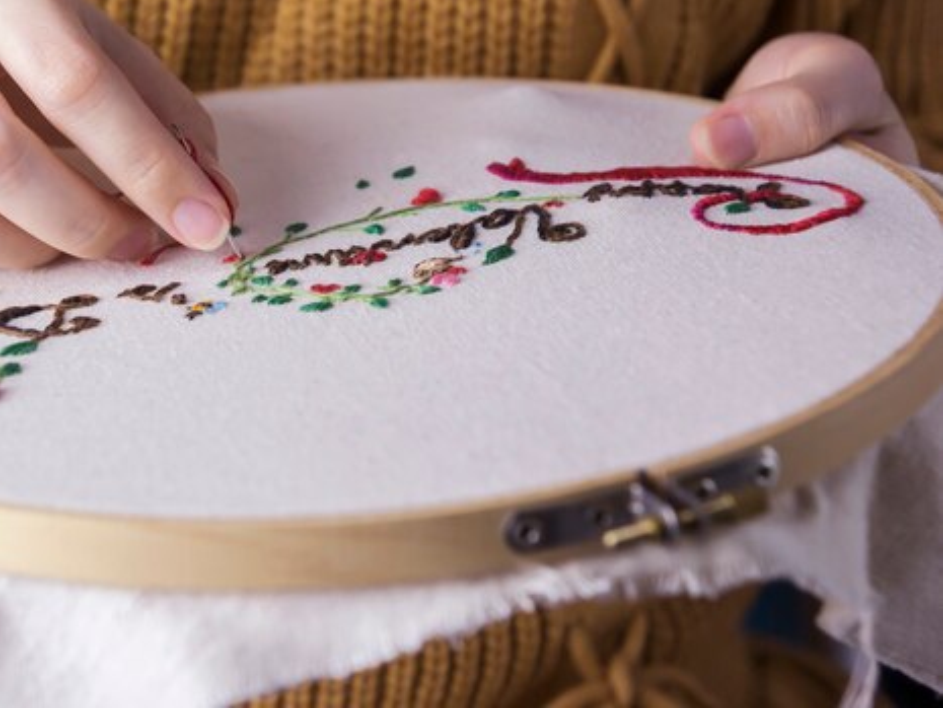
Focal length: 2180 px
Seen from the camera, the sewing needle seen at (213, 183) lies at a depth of 46.6 centimeters.
